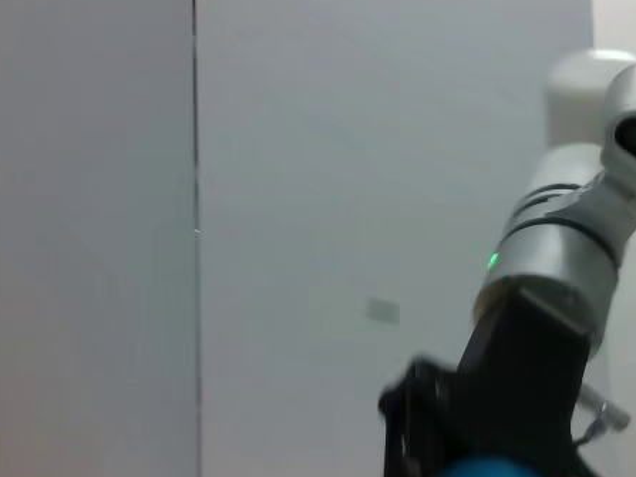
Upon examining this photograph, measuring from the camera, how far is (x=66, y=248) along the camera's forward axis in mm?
711

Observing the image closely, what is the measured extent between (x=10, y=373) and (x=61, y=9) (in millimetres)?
305

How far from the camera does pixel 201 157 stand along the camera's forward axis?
926 mm

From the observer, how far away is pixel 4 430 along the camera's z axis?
62.8cm

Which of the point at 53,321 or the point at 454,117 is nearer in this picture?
the point at 53,321

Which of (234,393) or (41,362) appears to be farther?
(234,393)

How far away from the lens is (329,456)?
33.52 inches

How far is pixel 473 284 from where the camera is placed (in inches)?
32.66

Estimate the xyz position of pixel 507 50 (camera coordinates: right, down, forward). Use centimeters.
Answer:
(18.1, -18.0, 84.5)

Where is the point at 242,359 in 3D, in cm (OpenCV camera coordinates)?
(-7.8, 12.5, 88.8)

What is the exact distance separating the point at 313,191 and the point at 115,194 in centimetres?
20.5

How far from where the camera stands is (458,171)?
0.84 metres

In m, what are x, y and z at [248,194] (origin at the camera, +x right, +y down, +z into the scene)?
(-0.073, -0.046, 0.906)

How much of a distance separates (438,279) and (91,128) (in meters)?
0.35

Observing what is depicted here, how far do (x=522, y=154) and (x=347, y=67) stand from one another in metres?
0.20

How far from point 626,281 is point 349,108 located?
1.77 meters

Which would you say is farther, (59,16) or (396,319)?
(396,319)

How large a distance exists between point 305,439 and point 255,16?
0.44 meters

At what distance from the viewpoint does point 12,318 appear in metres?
0.64

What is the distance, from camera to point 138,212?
820 mm

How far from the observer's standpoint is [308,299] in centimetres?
87.5
